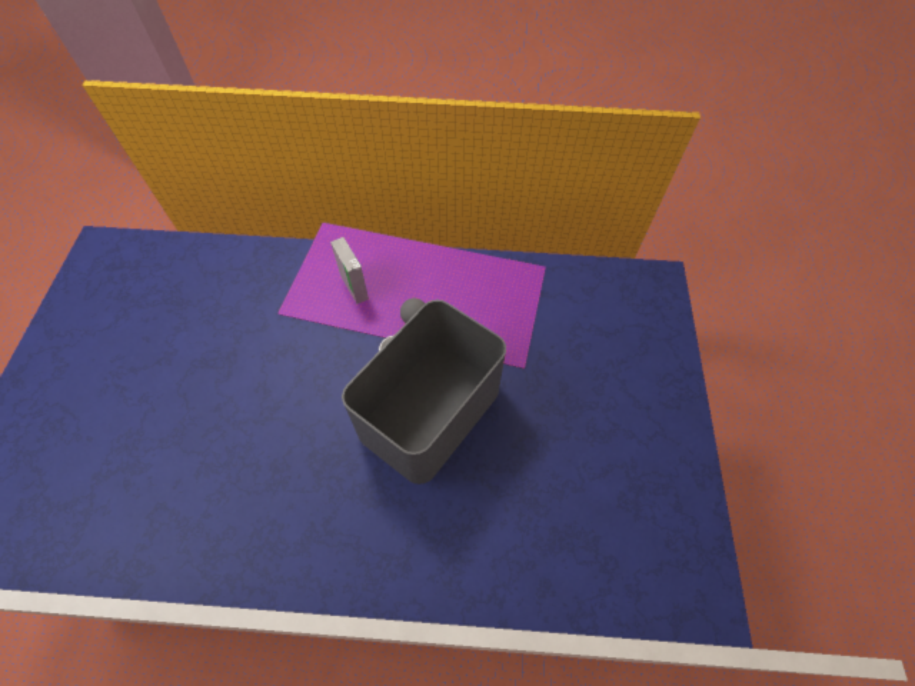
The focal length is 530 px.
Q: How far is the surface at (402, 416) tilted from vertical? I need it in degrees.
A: 90
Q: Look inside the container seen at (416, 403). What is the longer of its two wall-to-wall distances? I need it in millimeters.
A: 270
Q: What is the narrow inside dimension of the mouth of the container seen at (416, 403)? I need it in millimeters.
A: 179
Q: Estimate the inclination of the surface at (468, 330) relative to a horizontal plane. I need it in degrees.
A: 90
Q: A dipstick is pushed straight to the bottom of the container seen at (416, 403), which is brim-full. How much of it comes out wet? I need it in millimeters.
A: 178
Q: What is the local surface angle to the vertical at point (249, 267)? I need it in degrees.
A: 90
